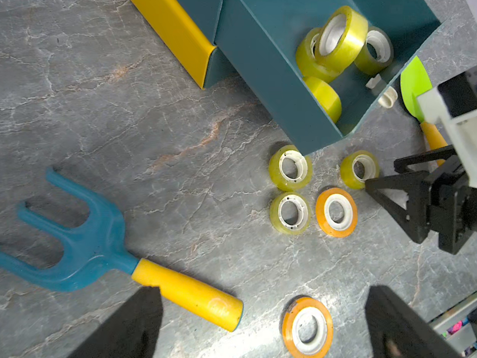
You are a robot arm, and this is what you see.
To bring the tool in line with the yellow-green tape roll at (344, 34), nudge it right.
Getting the TCP in line with the yellow handle at (209, 302) takes 4.4 centimeters left and 12.2 centimeters down.
The axial distance from the jaws to the yellow-green tape roll at (344, 34) is 16.6 centimeters.
Along where the gripper points, the separation between its tips and the yellow handle at (209, 302) is 8.3 centimeters.
To be aimed dead at the yellow-green tape roll at (344, 34), I should move in my camera view up.
